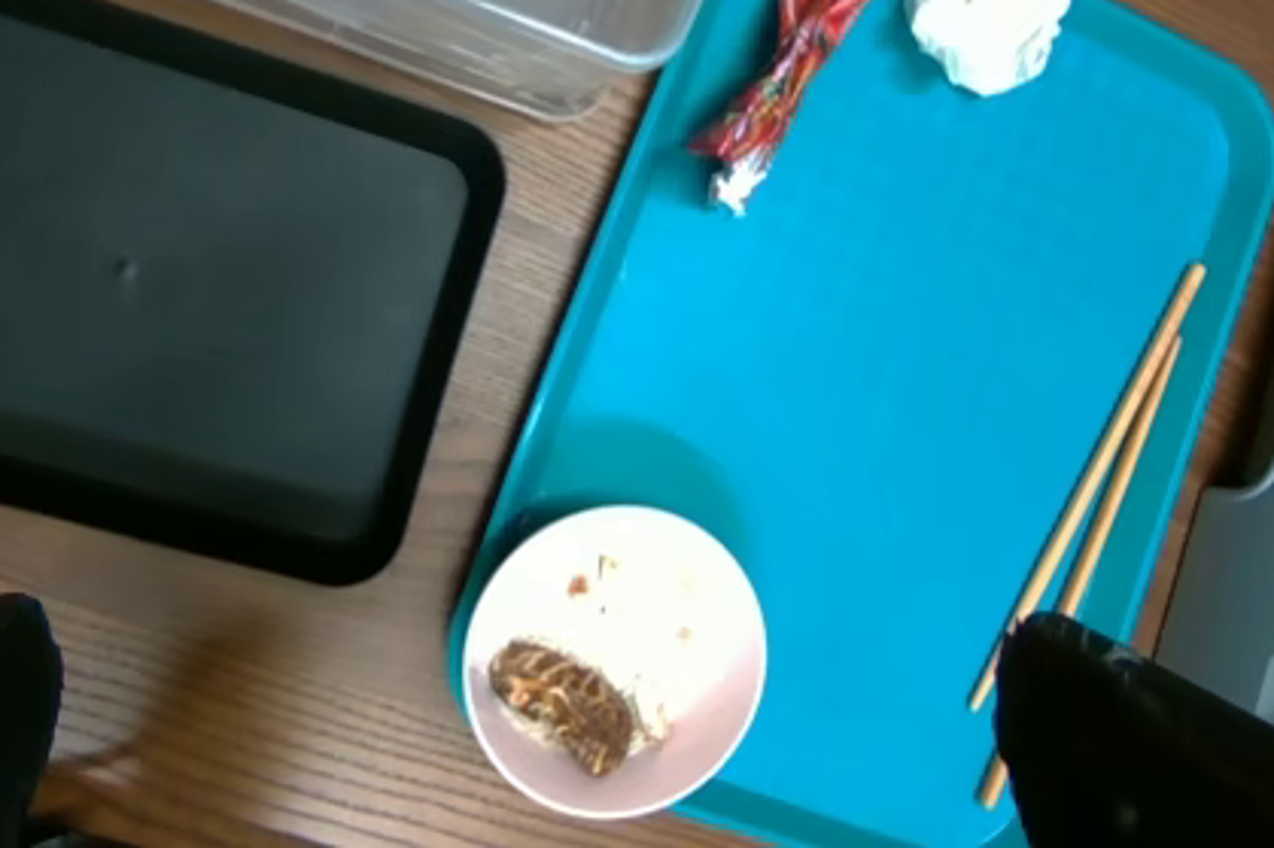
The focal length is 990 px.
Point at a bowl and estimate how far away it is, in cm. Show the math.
Position in the image: (615, 661)
Opposite edges: (463, 662), (764, 662)
Span in the image = 764 − 463 = 301 px
Real span ≈ 12.1 cm
Depth = focal length × real span ÷ span in the image = 990 × 12.1 ÷ 301 = 39.8 cm
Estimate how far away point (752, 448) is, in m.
0.439
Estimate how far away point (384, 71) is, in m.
0.414
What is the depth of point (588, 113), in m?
0.429
